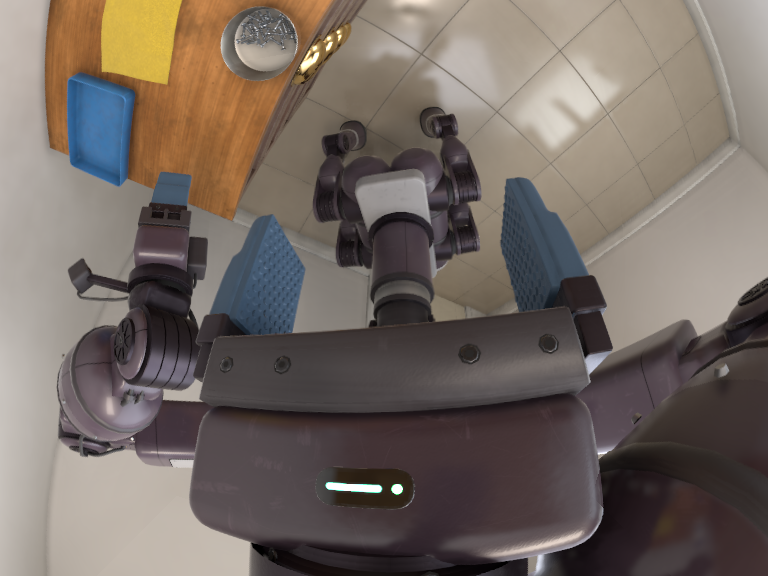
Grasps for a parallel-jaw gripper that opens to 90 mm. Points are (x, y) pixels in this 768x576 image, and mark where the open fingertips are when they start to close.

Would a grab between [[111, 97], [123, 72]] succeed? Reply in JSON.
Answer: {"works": true}

